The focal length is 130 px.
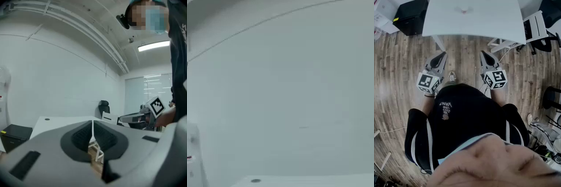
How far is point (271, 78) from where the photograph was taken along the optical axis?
121.9cm

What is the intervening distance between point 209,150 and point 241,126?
1.561 feet

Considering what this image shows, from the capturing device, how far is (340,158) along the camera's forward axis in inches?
37.61

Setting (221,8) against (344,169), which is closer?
(344,169)

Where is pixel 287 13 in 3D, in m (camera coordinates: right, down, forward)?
(0.099, -0.780, 1.347)

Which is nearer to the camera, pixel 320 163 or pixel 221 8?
pixel 320 163

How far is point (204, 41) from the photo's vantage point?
1.532 metres

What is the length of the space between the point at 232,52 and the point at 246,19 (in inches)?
16.66

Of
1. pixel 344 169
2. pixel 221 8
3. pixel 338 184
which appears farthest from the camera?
pixel 221 8

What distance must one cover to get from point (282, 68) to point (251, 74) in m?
0.289

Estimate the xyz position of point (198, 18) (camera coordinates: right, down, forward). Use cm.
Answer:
(-106.9, -116.8, 168.1)

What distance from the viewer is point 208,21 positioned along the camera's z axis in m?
1.600

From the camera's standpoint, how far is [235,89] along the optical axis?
1.272m

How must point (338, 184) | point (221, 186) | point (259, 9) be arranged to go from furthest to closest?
point (259, 9), point (221, 186), point (338, 184)

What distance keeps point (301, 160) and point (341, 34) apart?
1.088m

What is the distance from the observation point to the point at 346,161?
94.0cm

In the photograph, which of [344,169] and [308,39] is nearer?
[344,169]

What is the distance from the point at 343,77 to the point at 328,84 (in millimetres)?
126

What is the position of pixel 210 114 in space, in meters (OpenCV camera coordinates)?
(-0.722, 0.196, 1.271)

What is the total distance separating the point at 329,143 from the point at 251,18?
141.6cm

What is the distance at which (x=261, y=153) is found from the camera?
1072 millimetres

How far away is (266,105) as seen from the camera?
117.0 cm

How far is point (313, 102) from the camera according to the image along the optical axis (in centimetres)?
110.4
